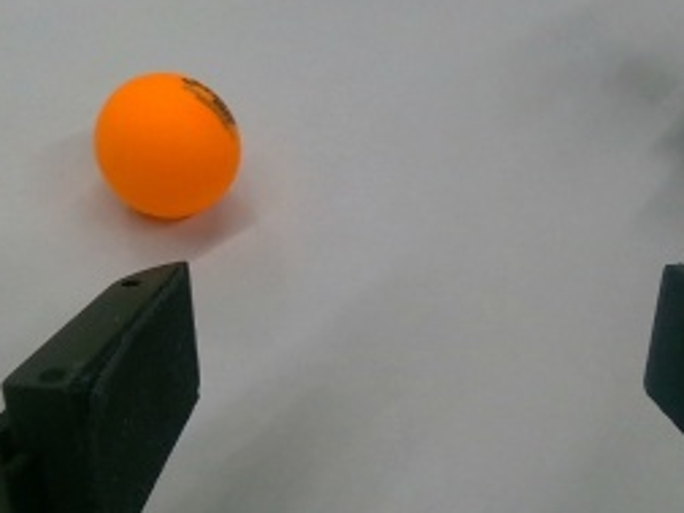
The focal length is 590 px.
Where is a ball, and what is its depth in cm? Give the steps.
Location: (166, 144)
Endpoints: (167, 74), (167, 220)
Apparent size = 220 - 74 = 146 px
Actual size ≈ 4.0 cm
Distance from the camera = focal length · actual size / apparent size = 590 · 4.0 / 146 = 16.2 cm
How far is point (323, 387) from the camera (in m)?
0.161
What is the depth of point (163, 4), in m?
0.239
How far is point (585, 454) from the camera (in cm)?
16.9
